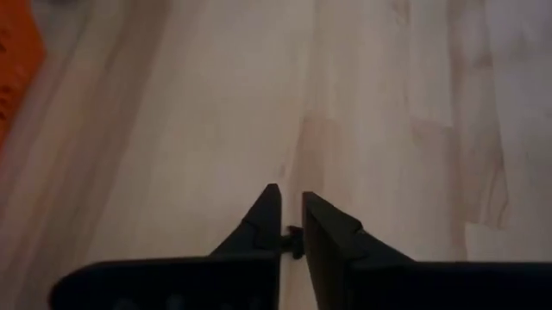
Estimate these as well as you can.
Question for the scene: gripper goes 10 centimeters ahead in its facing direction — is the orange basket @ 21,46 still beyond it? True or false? False.
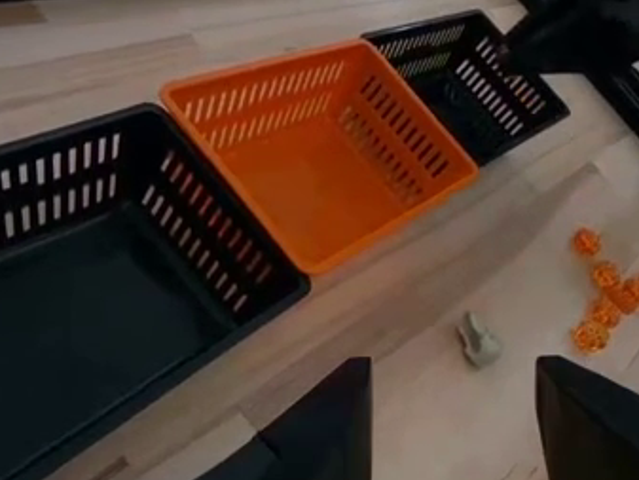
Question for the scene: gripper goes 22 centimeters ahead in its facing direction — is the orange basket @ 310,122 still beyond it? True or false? True.
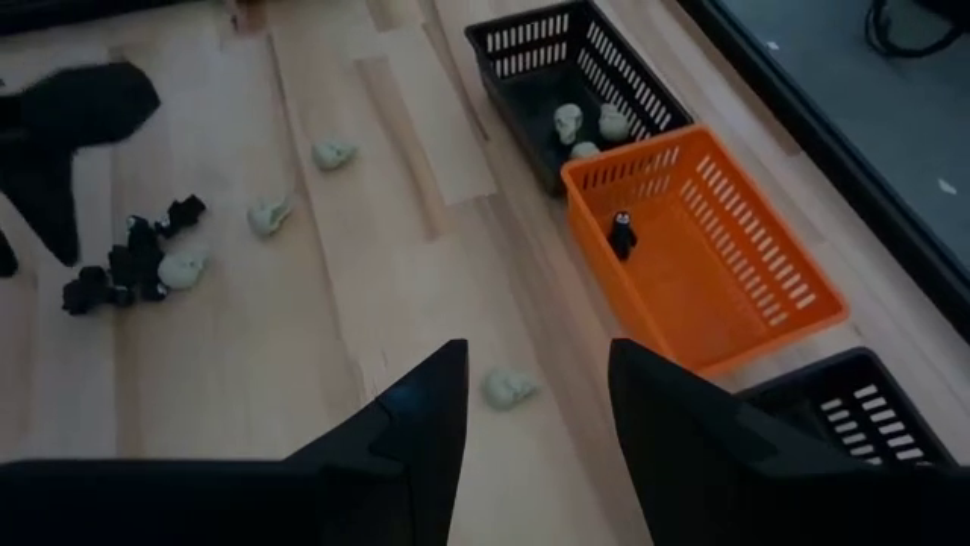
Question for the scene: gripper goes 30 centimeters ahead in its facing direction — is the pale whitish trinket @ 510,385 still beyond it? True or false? False.
